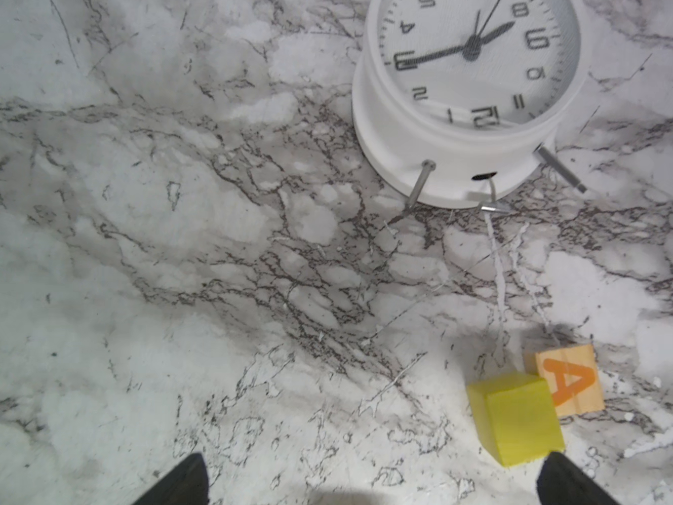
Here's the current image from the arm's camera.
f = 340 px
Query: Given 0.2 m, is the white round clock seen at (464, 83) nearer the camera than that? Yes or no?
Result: yes
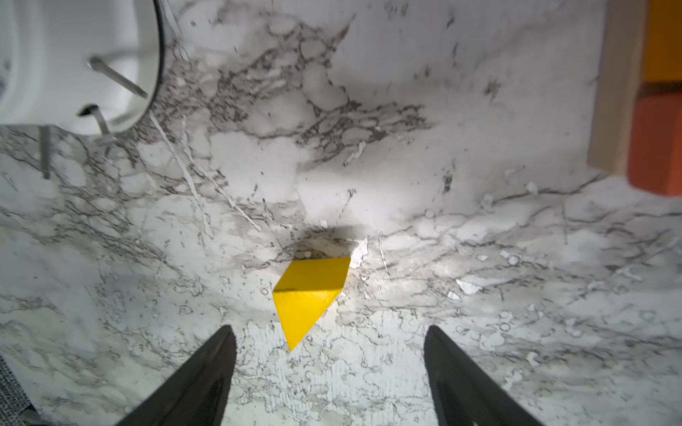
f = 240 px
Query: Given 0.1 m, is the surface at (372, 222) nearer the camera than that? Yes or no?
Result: no
